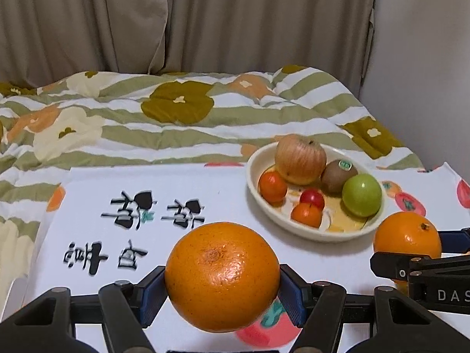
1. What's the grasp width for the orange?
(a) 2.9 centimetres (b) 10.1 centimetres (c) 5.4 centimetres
c
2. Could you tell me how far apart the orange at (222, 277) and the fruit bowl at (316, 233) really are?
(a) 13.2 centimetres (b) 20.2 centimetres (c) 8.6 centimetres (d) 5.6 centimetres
b
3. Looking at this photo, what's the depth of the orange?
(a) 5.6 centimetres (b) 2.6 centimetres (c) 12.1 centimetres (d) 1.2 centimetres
c
